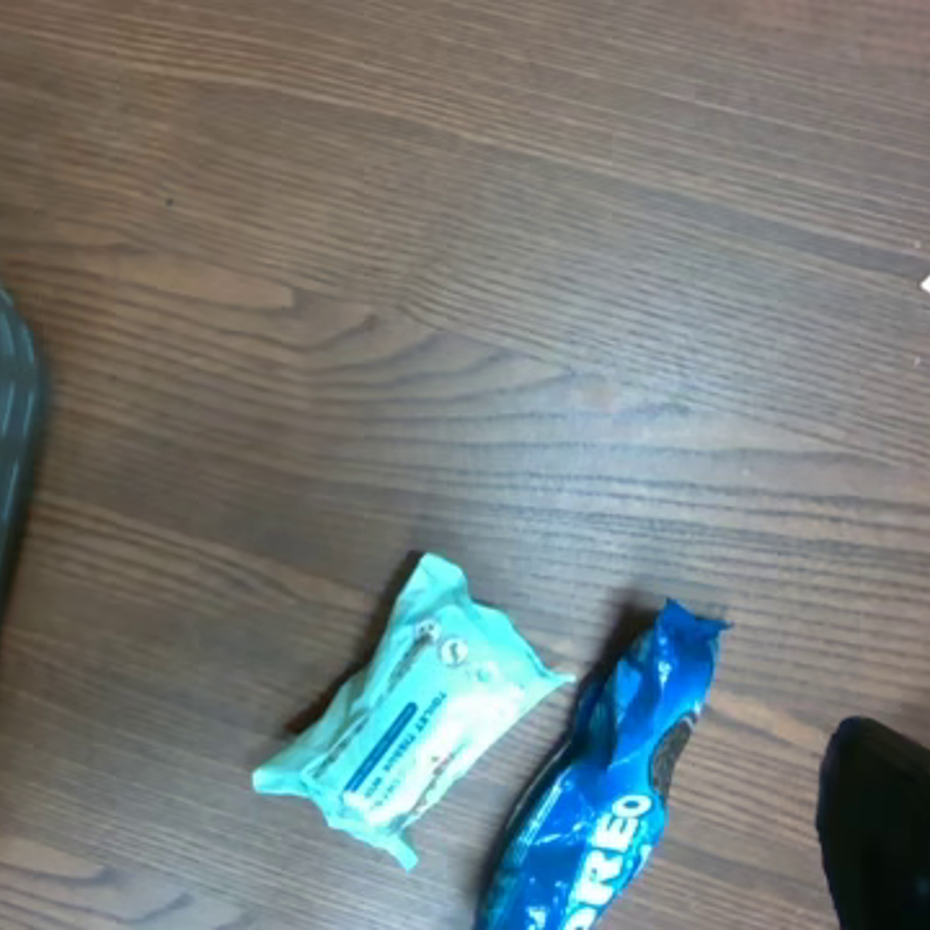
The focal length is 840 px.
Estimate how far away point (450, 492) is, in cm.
38.9
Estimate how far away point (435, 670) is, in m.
0.358
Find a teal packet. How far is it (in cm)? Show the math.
Position in the image: (453, 680)
Edge pixels: (334, 827), (500, 612)
Size in the image = √((500 - 334)² + (827 - 612)²) = 272 px
True size ≈ 11.6 cm
Distance = focal length × true size / size in the image = 840 × 11.6 / 272 = 35.8 cm
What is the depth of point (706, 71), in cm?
38.3
